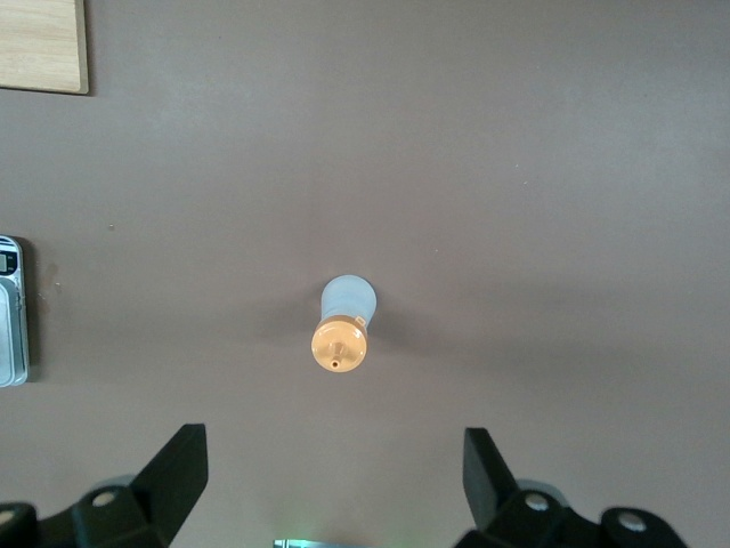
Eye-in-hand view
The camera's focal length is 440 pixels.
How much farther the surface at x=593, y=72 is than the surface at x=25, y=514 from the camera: 35.2 centimeters.
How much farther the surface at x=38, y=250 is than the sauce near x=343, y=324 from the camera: 15.0 centimeters.
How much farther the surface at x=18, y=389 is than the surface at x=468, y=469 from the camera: 47.4 centimeters.
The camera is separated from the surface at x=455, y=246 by 55.6 centimeters.
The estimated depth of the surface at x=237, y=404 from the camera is 61.4 centimeters.
